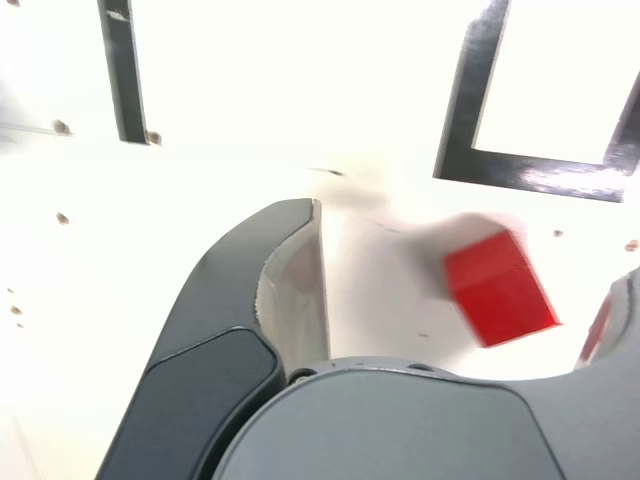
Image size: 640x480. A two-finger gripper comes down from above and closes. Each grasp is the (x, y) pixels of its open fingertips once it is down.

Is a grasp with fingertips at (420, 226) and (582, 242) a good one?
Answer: No

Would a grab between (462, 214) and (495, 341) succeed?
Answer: Yes

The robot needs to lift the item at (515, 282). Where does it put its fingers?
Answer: [[442, 301], [551, 257]]

